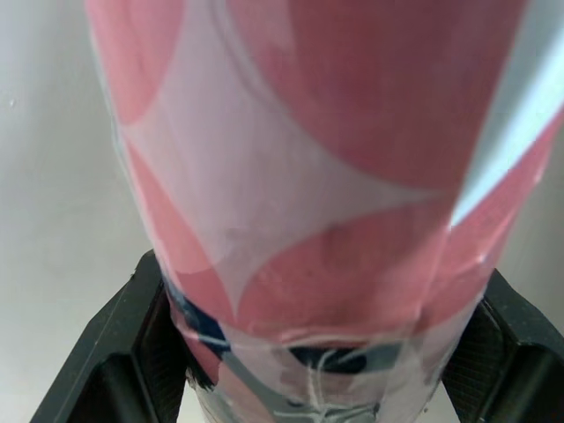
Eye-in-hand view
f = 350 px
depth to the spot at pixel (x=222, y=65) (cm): 4.6
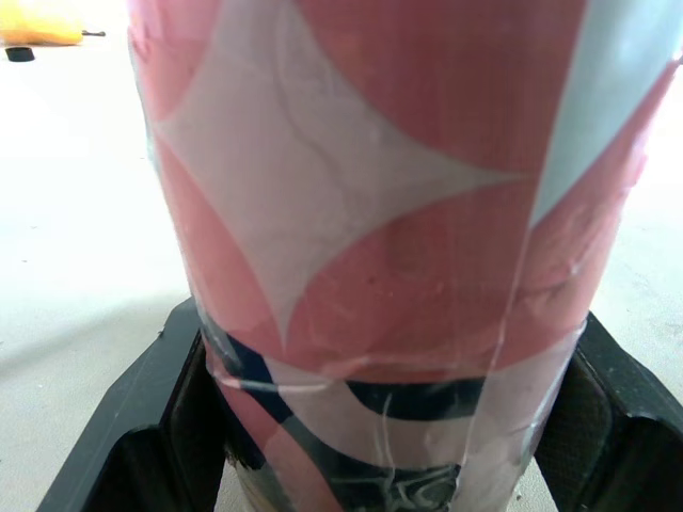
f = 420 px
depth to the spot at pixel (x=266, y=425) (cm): 6.0
